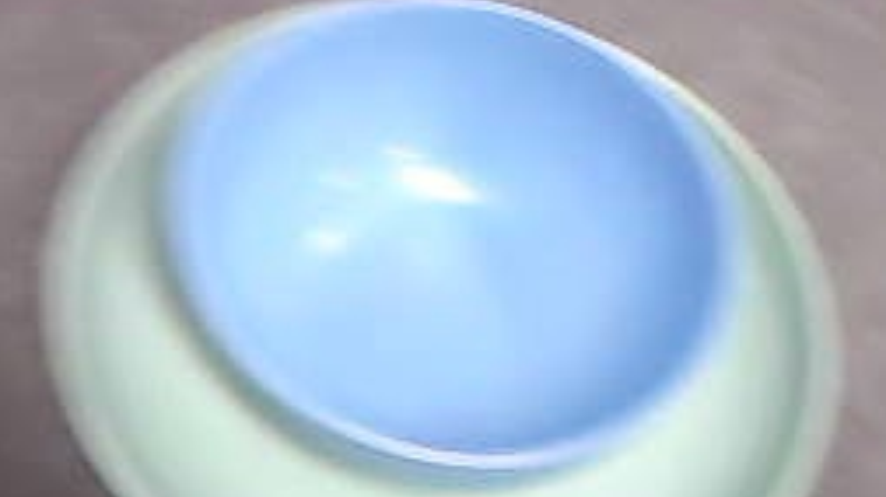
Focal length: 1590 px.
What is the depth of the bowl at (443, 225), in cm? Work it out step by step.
Physical size: about 14.5 cm
Opposite edges: (166, 161), (727, 301)
Apparent size = sqrt((727 - 166)^2 + (301 - 161)^2) = 578 px
Distance = focal length * physical size / apparent size = 1590 * 14.5 / 578 = 39.9 cm
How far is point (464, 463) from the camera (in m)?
0.387
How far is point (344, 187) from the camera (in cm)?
43.5
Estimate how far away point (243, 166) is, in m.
0.410
